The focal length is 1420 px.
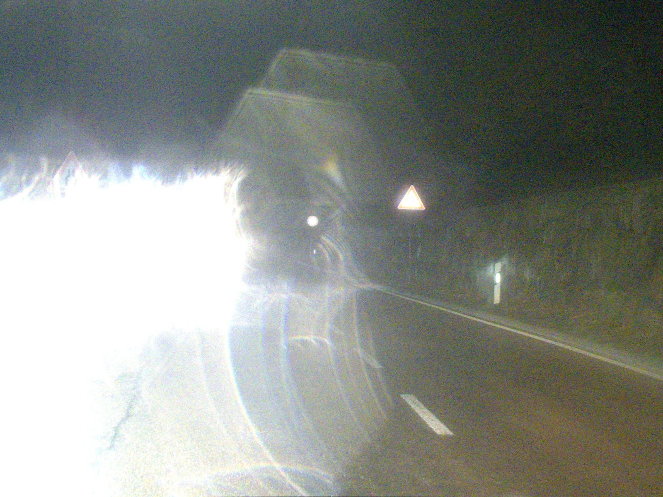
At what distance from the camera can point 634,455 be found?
10.5 m

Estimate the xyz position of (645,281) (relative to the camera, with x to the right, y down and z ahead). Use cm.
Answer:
(482, 51, 2185)

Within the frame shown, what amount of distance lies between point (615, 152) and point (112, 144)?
18907 mm

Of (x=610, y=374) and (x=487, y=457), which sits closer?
(x=487, y=457)

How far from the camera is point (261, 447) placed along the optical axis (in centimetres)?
1066

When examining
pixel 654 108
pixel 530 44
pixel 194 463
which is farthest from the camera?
pixel 530 44

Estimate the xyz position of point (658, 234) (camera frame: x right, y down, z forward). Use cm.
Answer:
(497, -21, 2162)

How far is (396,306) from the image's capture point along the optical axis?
4381 centimetres

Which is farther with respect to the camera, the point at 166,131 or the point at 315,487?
the point at 166,131

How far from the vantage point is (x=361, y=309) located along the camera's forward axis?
144 feet

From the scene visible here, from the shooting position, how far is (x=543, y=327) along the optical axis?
24.1m

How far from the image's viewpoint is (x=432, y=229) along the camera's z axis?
4378 cm

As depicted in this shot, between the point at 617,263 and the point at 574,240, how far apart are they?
10.6 feet

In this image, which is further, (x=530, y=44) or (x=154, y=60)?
(x=530, y=44)

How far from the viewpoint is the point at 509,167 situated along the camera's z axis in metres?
51.4

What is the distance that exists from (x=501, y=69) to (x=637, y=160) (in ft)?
64.5

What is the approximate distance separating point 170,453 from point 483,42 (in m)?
44.5

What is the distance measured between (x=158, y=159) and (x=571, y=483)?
17.0 metres

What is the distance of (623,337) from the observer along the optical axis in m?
20.5

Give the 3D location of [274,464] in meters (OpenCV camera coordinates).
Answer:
(-0.40, 1.50, 9.92)

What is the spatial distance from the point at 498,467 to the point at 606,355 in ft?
31.8

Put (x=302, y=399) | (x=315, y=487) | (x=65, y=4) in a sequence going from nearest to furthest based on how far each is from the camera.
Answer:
1. (x=315, y=487)
2. (x=302, y=399)
3. (x=65, y=4)

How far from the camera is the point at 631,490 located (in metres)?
8.59
